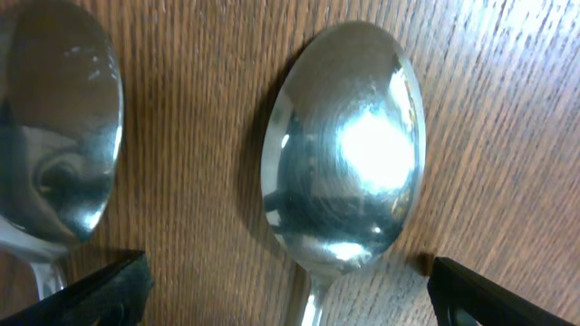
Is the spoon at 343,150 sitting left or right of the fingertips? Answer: Right!
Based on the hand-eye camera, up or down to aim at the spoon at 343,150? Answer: Up.
